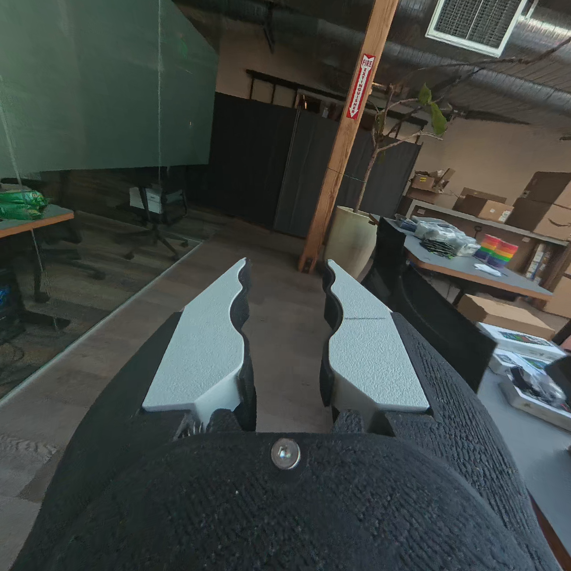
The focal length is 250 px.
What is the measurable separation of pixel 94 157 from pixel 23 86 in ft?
1.20

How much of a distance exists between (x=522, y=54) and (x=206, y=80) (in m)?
3.02

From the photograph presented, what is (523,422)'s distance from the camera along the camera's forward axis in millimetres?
703

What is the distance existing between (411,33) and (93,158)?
3152 mm

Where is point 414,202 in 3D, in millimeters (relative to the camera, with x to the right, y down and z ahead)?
(1946, -1254, 3677)

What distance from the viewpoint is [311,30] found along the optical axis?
2.97 meters

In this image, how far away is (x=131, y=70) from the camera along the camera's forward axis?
51.20 inches

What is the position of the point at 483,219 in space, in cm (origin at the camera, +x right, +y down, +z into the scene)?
(298.3, -99.8, 366.0)

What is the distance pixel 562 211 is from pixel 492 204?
1.00 meters

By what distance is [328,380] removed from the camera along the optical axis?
0.239ft

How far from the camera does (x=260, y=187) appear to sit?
12.958 feet

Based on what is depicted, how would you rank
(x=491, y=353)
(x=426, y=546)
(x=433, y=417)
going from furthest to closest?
(x=491, y=353) > (x=433, y=417) > (x=426, y=546)

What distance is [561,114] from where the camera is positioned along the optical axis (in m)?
3.23

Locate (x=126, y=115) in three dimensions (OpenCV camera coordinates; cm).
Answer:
(-87.7, -94.3, 135.5)

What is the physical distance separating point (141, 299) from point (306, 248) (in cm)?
175.2

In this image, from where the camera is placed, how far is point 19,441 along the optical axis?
98.6cm

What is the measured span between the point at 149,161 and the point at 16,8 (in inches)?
34.22

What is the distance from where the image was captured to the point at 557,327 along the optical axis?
3536mm

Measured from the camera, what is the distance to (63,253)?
6.807 feet

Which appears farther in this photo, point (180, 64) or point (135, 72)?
point (180, 64)

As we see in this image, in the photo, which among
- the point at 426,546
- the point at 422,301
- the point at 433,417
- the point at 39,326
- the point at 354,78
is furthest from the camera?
the point at 354,78

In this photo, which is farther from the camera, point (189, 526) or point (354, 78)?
point (354, 78)

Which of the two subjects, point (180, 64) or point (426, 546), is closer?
point (426, 546)
